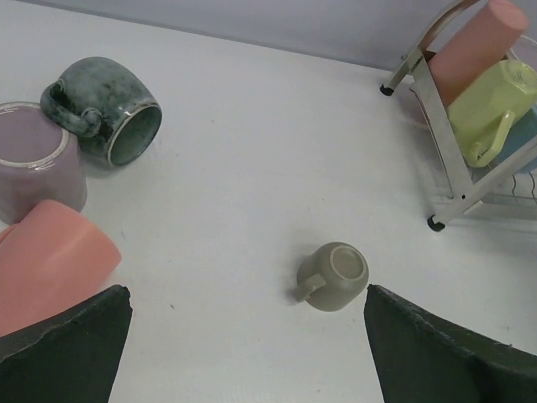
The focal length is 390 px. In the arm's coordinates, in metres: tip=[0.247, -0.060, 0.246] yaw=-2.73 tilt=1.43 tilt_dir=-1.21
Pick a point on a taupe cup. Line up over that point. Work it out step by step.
Taupe cup: at (333, 275)
Where the gripper would land: (172, 395)
Error right in the image ≈ 0.137 m
Error up in the image ≈ 0.111 m
Image right, in the arm's axes = (cos(yaw), sin(yaw)) = (cos(-2.73), sin(-2.73)) = (-0.916, -0.400)
Image up, in the arm's axes = (-sin(yaw), cos(yaw)) = (0.400, -0.916)
Move = error right * image right + error up * image up = 0.137 * (-0.916, -0.400) + 0.111 * (0.400, -0.916) = (-0.081, -0.156) m
New position = tip + move = (0.247, -0.060) + (-0.081, -0.156) = (0.166, -0.216) m
Length of the move = sqrt((-0.081)^2 + (-0.156)^2) = 0.176 m
Lined up already (within 0.02 m)? 0.176 >= 0.02, so no
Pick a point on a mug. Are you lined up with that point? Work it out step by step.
Mug: at (98, 99)
Where the gripper would land: (172, 395)
Error right in the image ≈ -0.104 m
Error up in the image ≈ 0.233 m
Image right, in the arm's axes = (cos(yaw), sin(yaw)) = (cos(-2.73), sin(-2.73)) = (-0.916, -0.400)
Image up, in the arm's axes = (-sin(yaw), cos(yaw)) = (0.400, -0.916)
Move = error right * image right + error up * image up = -0.104 * (-0.916, -0.400) + 0.233 * (0.400, -0.916) = (0.188, -0.172) m
New position = tip + move = (0.247, -0.060) + (0.188, -0.172) = (0.435, -0.232) m
Length of the move = sqrt(0.188^2 + (-0.172)^2) = 0.255 m
Lined up (within 0.02 m)? 0.255 >= 0.02, so no
